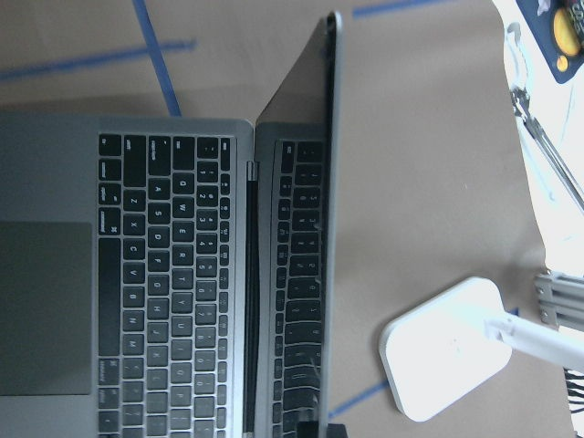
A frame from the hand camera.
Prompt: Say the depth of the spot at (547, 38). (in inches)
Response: 27.0 in.

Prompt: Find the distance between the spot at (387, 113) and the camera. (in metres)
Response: 0.460 m.

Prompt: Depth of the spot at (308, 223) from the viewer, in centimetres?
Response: 19.8 cm.

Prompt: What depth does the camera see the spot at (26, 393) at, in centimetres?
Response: 30.2 cm.

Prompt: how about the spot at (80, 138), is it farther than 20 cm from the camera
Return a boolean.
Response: True

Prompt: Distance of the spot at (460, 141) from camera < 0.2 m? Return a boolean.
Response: False

